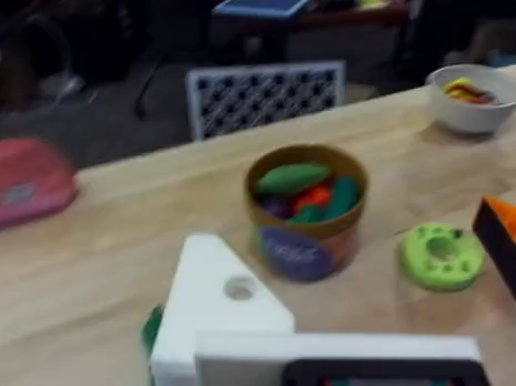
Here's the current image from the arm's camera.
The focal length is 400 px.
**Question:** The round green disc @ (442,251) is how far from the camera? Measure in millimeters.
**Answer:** About 483 mm.

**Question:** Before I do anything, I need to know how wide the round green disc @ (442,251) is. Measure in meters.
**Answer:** Just about 0.086 m.

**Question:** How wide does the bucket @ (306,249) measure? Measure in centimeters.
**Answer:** Around 11.7 cm, I'd say.

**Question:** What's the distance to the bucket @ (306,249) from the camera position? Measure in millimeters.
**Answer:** The bucket @ (306,249) sits about 412 mm away.

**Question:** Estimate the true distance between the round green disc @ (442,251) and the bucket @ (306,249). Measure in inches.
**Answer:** Just about 7.1 in.

